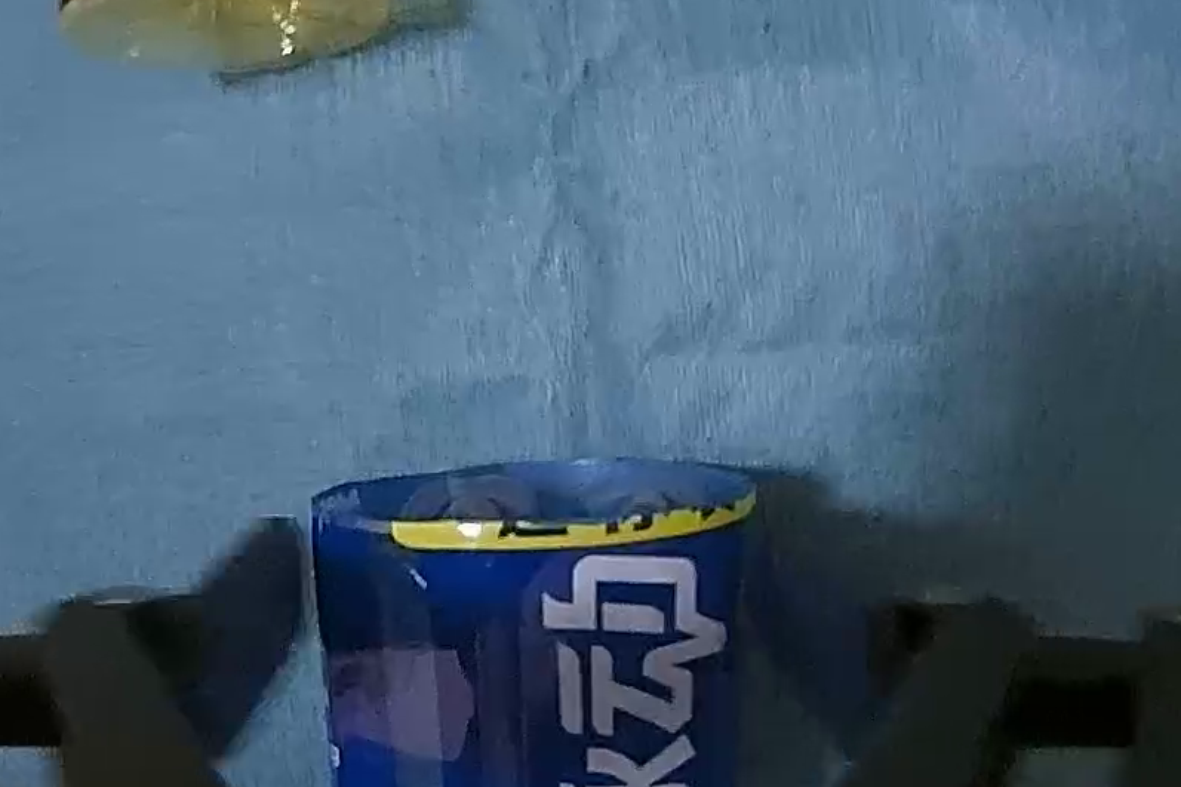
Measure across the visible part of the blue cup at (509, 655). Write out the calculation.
Actual span ~ 4.8 cm
Edge pixels: (323, 655), (734, 655)
Span in pixels = 734 - 323 = 411 px
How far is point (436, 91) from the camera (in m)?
0.200
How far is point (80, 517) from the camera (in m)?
0.236
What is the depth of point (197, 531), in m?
0.222
